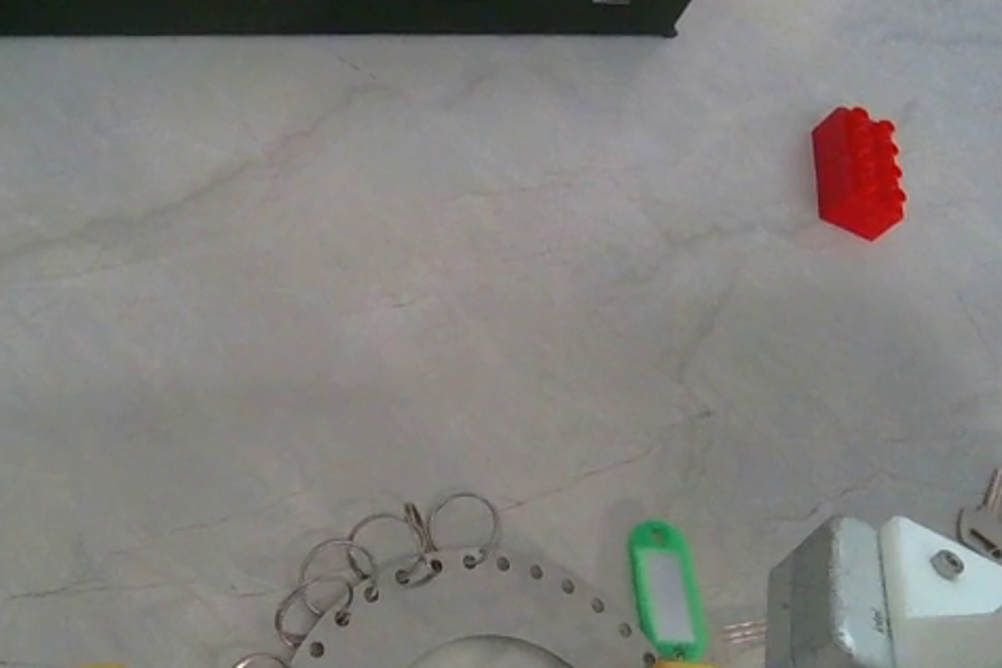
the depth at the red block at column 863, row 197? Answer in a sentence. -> The estimated depth of the red block at column 863, row 197 from the camera is 0.386 meters.
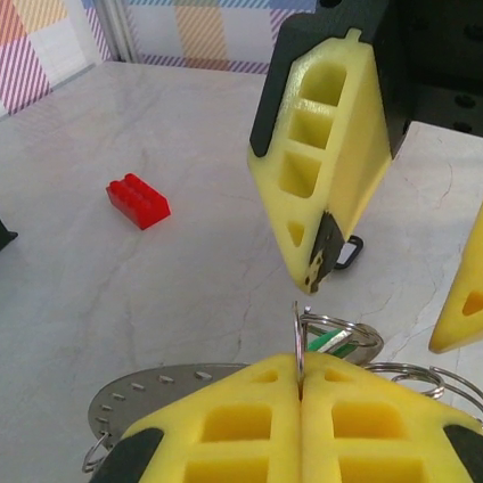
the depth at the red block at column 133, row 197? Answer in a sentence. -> The estimated depth of the red block at column 133, row 197 from the camera is 0.416 meters.
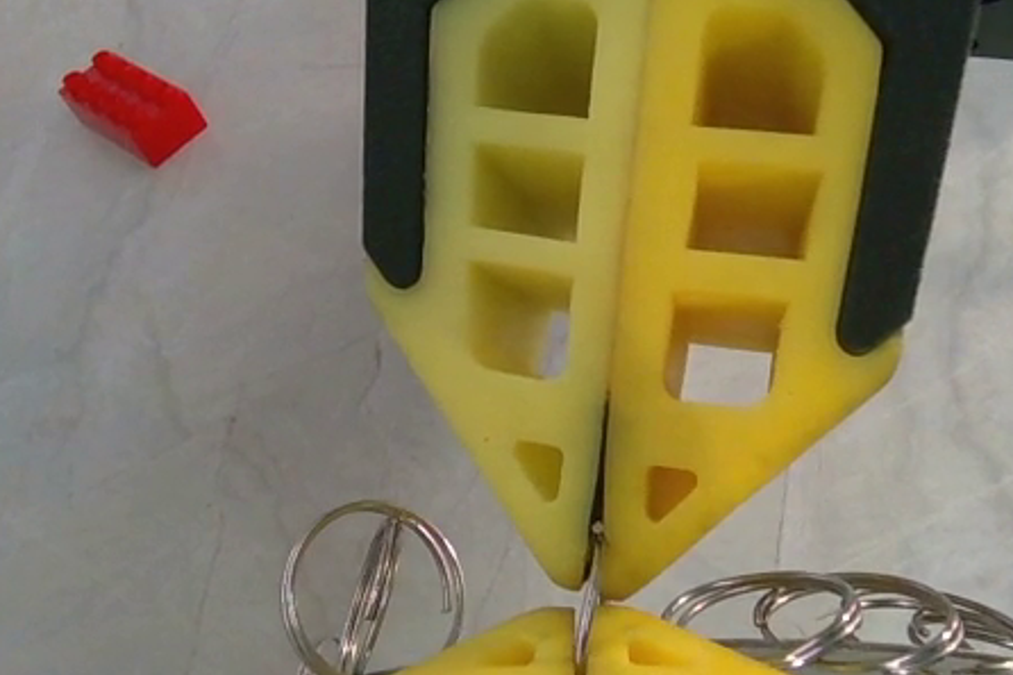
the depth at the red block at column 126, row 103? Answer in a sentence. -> The estimated depth of the red block at column 126, row 103 from the camera is 0.387 meters.
